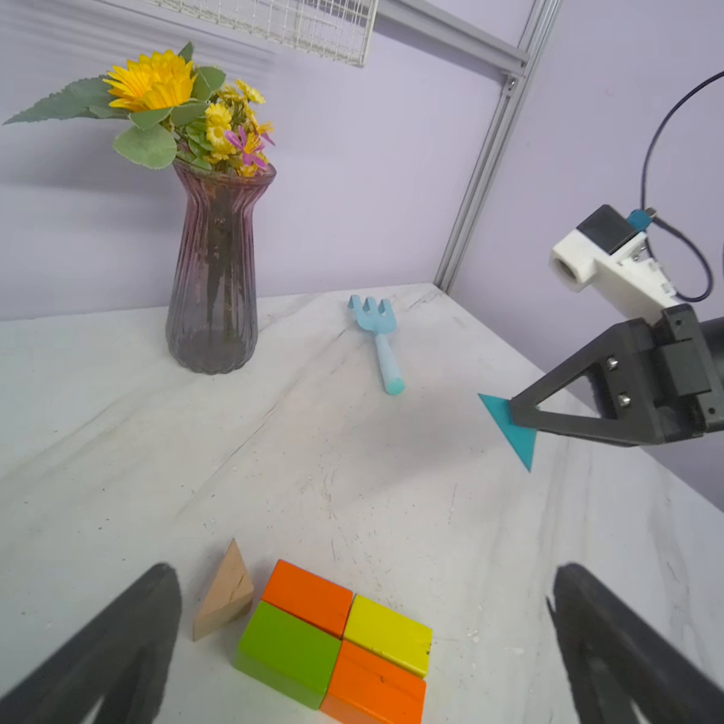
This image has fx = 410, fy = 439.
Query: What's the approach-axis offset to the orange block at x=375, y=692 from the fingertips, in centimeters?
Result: ~7.5cm
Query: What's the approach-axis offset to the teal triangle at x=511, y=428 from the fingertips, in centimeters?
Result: ~16.8cm
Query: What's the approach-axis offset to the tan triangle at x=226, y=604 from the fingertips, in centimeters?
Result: ~10.9cm
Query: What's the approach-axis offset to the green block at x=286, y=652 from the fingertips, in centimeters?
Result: ~8.8cm
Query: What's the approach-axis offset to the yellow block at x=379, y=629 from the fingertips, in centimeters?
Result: ~11.0cm
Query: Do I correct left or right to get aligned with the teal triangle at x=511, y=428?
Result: Right
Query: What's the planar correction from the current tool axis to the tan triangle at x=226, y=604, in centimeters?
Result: Left by 9.6cm, down by 17.1cm
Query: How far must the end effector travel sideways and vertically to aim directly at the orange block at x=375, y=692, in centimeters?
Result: Right by 0.3cm, down by 20.1cm
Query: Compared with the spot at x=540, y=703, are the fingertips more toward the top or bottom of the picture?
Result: Top
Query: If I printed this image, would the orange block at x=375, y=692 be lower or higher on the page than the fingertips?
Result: Lower
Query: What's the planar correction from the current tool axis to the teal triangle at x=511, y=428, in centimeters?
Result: Right by 9.7cm, down by 8.1cm
